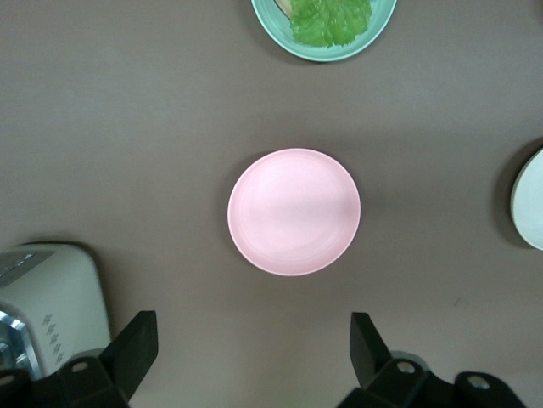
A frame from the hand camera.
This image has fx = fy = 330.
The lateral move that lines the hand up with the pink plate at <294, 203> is 1.6 inches right.
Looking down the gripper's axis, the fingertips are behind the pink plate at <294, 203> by 13.5 inches.
